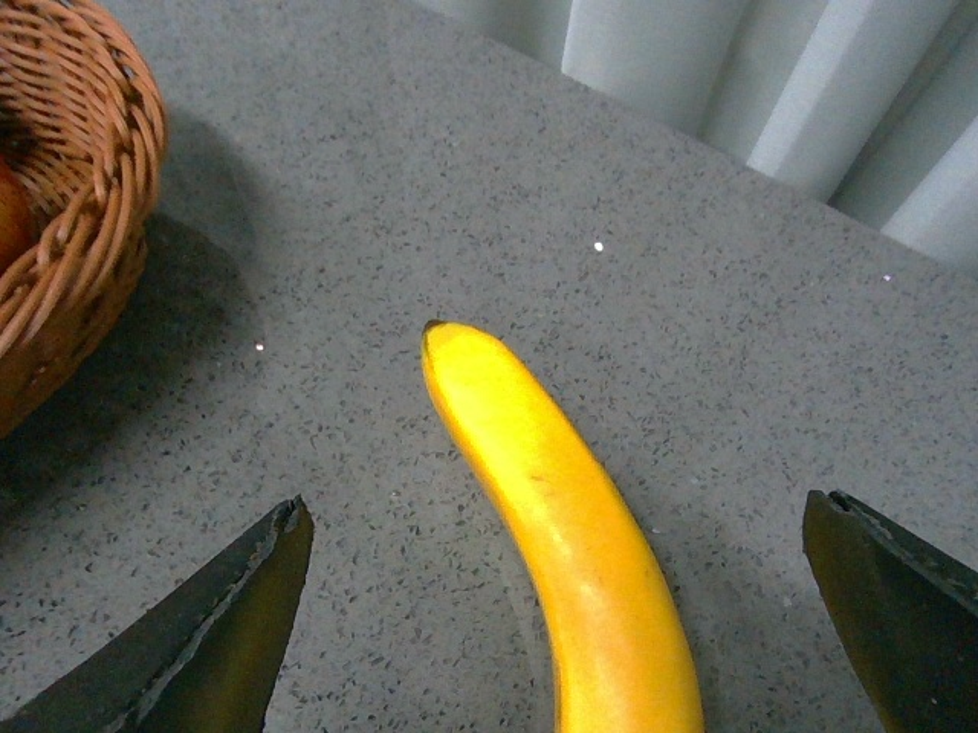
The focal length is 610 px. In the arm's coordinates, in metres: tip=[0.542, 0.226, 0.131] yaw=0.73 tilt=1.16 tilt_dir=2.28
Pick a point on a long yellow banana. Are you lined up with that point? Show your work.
Long yellow banana: pixel (622, 663)
Going straight down, the gripper lands at: (501, 646)
Error right in the picture ≈ 0.027 m
Error up in the picture ≈ -0.011 m
Picture right, in the arm's axes = (cos(yaw), sin(yaw)) = (cos(0.73), sin(0.73)) = (0.745, 0.667)
Picture up, in the arm's axes = (-sin(yaw), cos(yaw)) = (-0.667, 0.745)
Move = error right × picture right + error up × picture up = 0.027 × (0.745, 0.667) + (-0.011) × (-0.667, 0.745) = (0.027, 0.010) m
Target = tip + move = (0.542, 0.226) + (0.027, 0.010) = (0.569, 0.236) m
Length of the move = √(0.027² + 0.010²) = 0.029 m
Lined up (within 0.02 m)? 0.029 ≥ 0.02, so no
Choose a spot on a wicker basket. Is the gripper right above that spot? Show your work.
Wicker basket: pixel (83, 118)
Going straight down, the gripper lands at: (501, 646)
Error right in the picture ≈ -0.176 m
Error up in the picture ≈ 0.189 m
Picture right, in the arm's axes = (cos(yaw), sin(yaw)) = (cos(0.73), sin(0.73)) = (0.745, 0.667)
Picture up, in the arm's axes = (-sin(yaw), cos(yaw)) = (-0.667, 0.745)
Move = error right × picture right + error up × picture up = -0.176 × (0.745, 0.667) + 0.189 × (-0.667, 0.745) = (-0.257, 0.023) m
Target = tip + move = (0.542, 0.226) + (-0.257, 0.023) = (0.285, 0.249) m
Length of the move = √((-0.257)² + 0.023²) = 0.258 m
Lined up (within 0.02 m)? 0.258 ≥ 0.02, so no
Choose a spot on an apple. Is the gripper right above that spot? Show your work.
Apple: pixel (16, 202)
Going straight down, the gripper lands at: (501, 646)
Error right in the picture ≈ -0.168 m
Error up in the picture ≈ 0.125 m
Picture right, in the arm's axes = (cos(yaw), sin(yaw)) = (cos(0.73), sin(0.73)) = (0.745, 0.667)
Picture up, in the arm's axes = (-sin(yaw), cos(yaw)) = (-0.667, 0.745)
Move = error right × picture right + error up × picture up = -0.168 × (0.745, 0.667) + 0.125 × (-0.667, 0.745) = (-0.209, -0.019) m
Target = tip + move = (0.542, 0.226) + (-0.209, -0.019) = (0.333, 0.207) m
Length of the move = √((-0.209)² + (-0.019)²) = 0.210 m
Lined up (within 0.02 m)? 0.210 ≥ 0.02, so no
